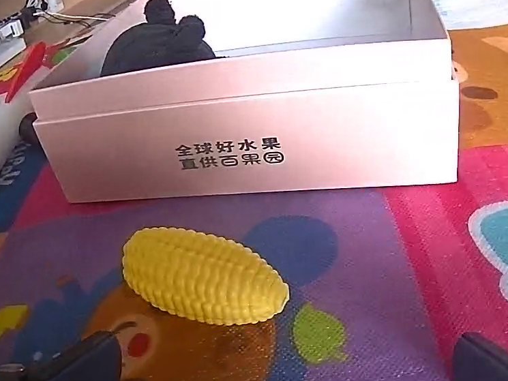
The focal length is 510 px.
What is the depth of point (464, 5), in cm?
42.1
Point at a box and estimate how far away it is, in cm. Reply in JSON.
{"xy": [332, 83], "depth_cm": 19.9}
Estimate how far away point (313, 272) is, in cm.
19.5
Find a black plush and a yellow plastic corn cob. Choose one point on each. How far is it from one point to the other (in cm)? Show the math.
Black plush: pixel (154, 43), depth: about 24.9 cm
Yellow plastic corn cob: pixel (203, 277), depth: about 16.8 cm
Difference across the image: about 11.7 cm
Depth difference = 24.9 - 16.8 = 8.1 cm
Total distance = sqrt(difference across the image^2 + depth difference^2) = sqrt(11.7^2 + 8.1^2) = 14.2 cm
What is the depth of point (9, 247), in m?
0.242
